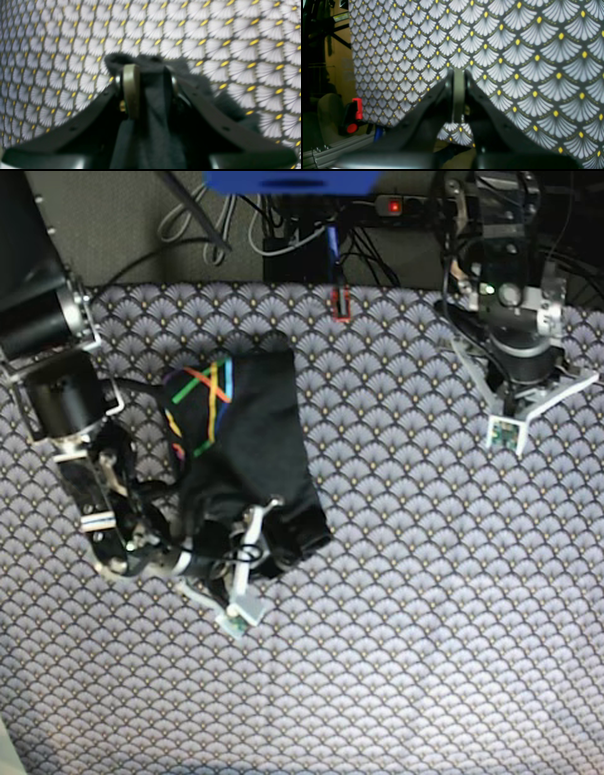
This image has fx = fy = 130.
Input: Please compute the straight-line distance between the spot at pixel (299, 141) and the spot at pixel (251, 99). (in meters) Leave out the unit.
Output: 0.059
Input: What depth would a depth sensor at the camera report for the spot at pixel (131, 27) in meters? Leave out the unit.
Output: 0.186
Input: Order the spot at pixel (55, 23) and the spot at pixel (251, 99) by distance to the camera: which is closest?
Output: spot at pixel (251, 99)
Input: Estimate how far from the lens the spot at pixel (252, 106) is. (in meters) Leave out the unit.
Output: 0.140
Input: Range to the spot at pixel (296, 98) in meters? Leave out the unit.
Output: 0.133
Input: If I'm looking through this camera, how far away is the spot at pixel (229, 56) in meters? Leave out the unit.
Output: 0.153
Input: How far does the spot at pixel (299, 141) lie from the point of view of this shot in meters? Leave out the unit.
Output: 0.126
